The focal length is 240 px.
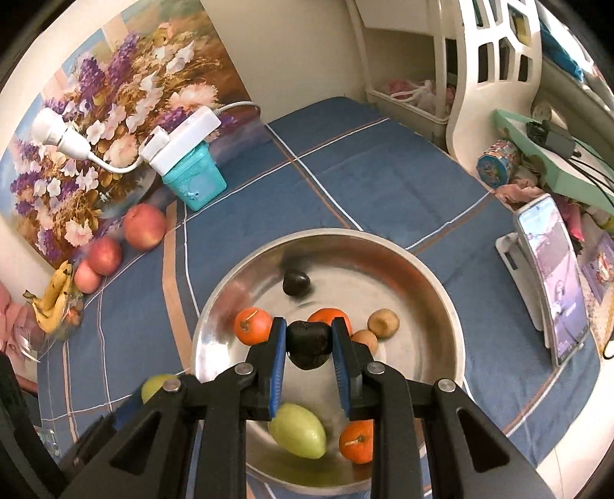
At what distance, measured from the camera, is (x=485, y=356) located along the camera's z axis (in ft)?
0.494

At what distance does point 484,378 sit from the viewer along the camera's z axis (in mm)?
142

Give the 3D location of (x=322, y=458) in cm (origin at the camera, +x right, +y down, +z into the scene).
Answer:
(1.4, 16.0, 14.6)

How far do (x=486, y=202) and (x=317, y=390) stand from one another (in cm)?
27.8

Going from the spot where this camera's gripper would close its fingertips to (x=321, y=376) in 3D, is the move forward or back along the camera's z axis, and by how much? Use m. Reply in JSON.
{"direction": "forward", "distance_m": 0.058}

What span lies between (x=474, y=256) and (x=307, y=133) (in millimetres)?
320

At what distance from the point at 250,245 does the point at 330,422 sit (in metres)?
0.201

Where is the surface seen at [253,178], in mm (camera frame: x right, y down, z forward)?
(-80, -128, 333)

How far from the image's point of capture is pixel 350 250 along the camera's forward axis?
8.38 inches

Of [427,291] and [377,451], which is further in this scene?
[427,291]

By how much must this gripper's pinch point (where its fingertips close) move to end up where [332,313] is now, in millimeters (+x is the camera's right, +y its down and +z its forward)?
(19, 2, 51)

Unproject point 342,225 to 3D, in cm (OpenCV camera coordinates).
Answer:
(3.9, -4.1, 24.9)

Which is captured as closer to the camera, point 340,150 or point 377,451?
point 377,451

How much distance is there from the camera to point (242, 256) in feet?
0.851

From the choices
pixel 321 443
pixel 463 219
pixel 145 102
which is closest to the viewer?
pixel 321 443

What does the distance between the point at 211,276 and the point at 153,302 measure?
0.339 ft

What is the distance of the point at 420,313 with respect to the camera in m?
0.178

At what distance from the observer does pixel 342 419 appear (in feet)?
0.538

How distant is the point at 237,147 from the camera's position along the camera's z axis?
1.188 feet

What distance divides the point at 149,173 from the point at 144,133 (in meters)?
0.075

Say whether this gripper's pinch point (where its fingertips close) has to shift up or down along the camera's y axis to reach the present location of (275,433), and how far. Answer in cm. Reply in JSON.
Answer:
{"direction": "down", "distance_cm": 9.0}

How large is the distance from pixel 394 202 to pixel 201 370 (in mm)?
266

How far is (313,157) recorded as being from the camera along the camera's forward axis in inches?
12.68

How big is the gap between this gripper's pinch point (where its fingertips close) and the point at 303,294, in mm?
96

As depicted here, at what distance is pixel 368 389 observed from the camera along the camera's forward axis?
71 mm

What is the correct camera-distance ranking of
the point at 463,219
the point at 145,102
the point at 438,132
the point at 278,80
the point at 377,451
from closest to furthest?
the point at 377,451 < the point at 463,219 < the point at 145,102 < the point at 438,132 < the point at 278,80

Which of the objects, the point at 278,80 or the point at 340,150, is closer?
the point at 340,150
